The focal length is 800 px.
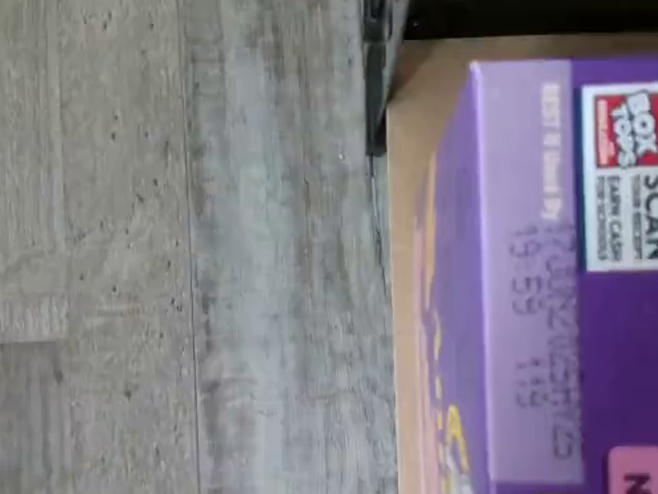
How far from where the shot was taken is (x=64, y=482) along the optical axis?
0.372m

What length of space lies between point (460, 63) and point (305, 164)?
100mm

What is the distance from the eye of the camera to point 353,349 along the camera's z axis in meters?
0.377

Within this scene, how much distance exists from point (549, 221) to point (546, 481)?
0.035 m

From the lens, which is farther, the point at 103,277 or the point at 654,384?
the point at 103,277

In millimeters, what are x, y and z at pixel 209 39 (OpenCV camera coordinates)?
(-56, -97, 385)

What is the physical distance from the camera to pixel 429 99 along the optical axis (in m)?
0.308

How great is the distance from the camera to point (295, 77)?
15.13 inches

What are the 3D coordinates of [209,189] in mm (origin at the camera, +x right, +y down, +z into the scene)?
(-56, -27, 381)

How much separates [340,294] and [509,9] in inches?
6.32

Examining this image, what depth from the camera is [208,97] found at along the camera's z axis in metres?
0.384

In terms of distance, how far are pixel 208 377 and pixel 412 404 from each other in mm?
117

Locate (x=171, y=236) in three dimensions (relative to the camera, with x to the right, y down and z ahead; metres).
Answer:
(-0.074, -0.005, 0.379)

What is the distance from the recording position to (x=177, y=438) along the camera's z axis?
1.225 feet

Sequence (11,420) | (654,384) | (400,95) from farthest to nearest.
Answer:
(11,420) → (400,95) → (654,384)

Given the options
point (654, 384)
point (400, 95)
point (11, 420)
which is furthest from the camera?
point (11, 420)

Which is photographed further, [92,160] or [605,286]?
[92,160]

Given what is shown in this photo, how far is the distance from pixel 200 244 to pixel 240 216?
0.023 metres

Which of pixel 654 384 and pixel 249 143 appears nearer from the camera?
pixel 654 384

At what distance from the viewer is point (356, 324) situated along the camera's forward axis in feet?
1.238

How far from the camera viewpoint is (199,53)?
38.5cm

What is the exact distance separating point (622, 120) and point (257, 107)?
0.290m

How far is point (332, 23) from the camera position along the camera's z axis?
386mm
